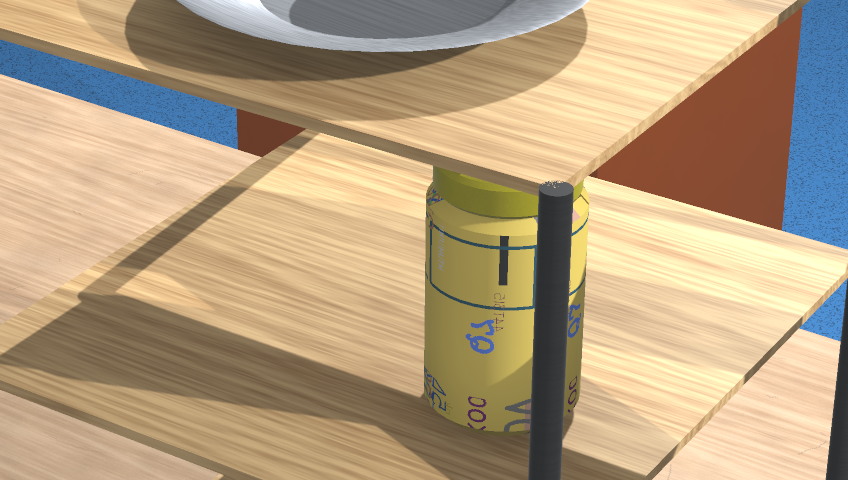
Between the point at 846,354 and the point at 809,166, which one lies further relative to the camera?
the point at 809,166

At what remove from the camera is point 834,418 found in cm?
116.2

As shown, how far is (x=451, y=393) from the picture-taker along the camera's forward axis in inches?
38.32

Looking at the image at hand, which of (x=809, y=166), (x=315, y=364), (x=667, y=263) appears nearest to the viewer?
(x=315, y=364)

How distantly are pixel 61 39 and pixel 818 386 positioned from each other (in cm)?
58.1

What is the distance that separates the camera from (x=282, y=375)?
40.18 inches

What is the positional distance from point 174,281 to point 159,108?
9.119 ft

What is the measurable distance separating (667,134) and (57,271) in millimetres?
870

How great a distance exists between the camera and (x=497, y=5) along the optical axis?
94.1 cm

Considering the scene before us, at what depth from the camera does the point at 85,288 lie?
42.71 inches

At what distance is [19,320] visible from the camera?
1.059 metres

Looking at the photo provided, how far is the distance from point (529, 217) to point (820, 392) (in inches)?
17.91

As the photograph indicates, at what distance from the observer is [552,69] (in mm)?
898

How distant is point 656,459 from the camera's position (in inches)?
38.05

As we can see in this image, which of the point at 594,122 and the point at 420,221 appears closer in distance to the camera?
the point at 594,122

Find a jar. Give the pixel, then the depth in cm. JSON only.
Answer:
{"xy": [490, 302], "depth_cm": 94.4}

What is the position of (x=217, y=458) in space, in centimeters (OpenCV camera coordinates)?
(-8.4, 8.9, 96.4)

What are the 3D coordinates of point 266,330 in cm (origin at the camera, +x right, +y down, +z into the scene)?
(-7.0, 4.0, 105.4)
